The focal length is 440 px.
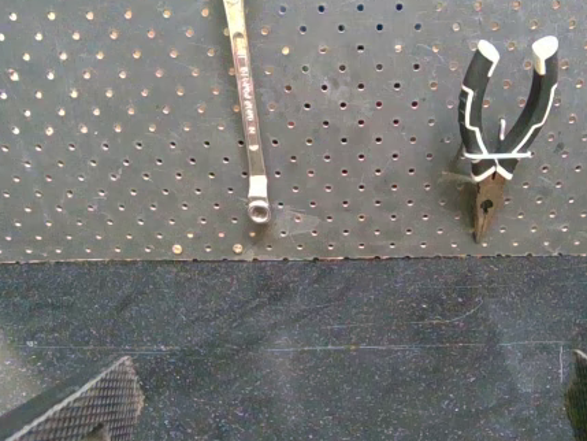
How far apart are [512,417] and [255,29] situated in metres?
0.29

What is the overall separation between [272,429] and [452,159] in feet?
0.73

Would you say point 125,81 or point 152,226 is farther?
point 152,226

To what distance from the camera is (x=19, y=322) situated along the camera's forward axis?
0.35 meters

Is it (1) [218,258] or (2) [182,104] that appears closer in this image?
(2) [182,104]

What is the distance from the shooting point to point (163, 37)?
310 millimetres

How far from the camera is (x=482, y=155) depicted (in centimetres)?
28.6

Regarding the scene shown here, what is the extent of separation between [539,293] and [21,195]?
0.42 meters

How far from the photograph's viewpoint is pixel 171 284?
1.210 feet

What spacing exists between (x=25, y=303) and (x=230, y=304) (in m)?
0.16

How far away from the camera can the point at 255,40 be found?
303mm

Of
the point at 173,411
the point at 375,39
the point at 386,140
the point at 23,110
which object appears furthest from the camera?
the point at 23,110

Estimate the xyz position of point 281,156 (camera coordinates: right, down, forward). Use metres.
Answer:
(-0.008, -0.048, 0.340)

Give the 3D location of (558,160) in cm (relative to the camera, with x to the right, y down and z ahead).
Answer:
(20.3, -4.5, 31.7)

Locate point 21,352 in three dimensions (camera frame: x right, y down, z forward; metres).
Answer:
(-0.183, 0.089, 0.321)

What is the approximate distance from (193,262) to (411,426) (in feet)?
0.75

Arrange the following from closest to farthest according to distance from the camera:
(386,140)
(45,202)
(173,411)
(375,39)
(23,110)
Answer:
1. (173,411)
2. (375,39)
3. (386,140)
4. (23,110)
5. (45,202)

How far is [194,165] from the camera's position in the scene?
1.154 ft

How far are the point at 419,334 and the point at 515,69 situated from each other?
196 mm

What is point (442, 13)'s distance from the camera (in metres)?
0.28

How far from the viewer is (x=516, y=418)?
236 millimetres

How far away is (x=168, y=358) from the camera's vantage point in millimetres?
303

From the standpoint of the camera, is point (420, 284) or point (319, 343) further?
point (420, 284)
